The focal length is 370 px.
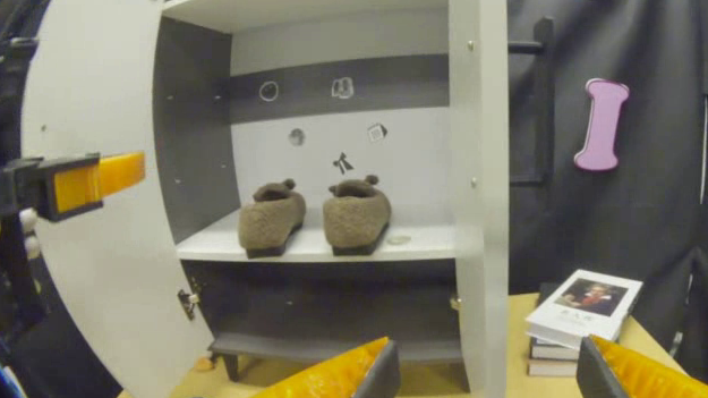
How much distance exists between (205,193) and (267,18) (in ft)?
1.31

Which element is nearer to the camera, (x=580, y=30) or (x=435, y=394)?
(x=435, y=394)

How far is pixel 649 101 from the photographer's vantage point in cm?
72.2

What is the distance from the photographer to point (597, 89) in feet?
2.53

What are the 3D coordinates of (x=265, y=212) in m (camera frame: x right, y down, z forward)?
(-0.127, 0.021, 0.500)

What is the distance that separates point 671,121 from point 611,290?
0.62 m

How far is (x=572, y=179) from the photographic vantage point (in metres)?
0.85

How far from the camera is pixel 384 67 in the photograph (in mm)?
694

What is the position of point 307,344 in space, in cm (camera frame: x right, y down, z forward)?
(-9.5, 26.7, 55.9)

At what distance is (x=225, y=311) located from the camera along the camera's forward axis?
2.173 ft

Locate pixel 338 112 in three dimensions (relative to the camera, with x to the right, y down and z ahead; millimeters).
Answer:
(-41, -200, 734)

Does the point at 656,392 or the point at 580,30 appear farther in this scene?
the point at 580,30

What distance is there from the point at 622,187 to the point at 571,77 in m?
0.39

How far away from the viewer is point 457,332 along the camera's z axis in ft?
1.73

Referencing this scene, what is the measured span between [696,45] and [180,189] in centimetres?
136.9

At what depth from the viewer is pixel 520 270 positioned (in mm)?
945

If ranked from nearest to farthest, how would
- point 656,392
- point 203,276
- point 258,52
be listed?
point 656,392 → point 203,276 → point 258,52

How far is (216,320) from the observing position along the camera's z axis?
62.4 centimetres

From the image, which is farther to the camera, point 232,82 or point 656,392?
point 232,82

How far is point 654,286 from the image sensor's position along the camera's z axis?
0.81m

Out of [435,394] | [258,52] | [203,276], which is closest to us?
[435,394]

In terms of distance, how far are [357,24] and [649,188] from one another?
937 mm

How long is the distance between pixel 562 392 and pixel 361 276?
0.49 m
